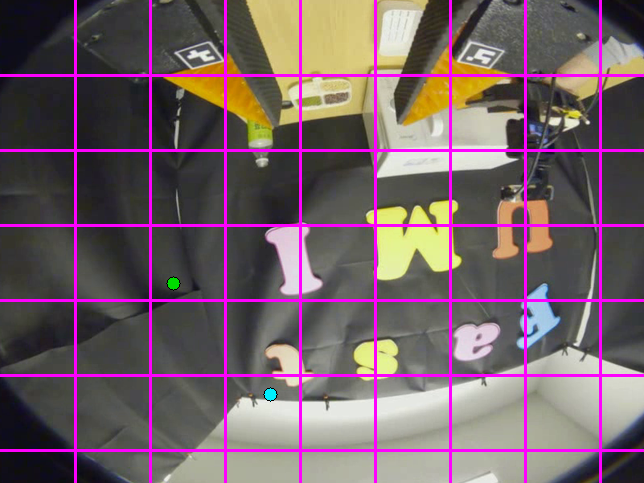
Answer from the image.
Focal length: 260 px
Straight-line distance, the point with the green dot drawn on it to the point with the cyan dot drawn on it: 30.9 inches.
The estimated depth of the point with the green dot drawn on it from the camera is 30.9 inches.
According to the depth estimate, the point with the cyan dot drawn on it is 41.1 inches from the camera.
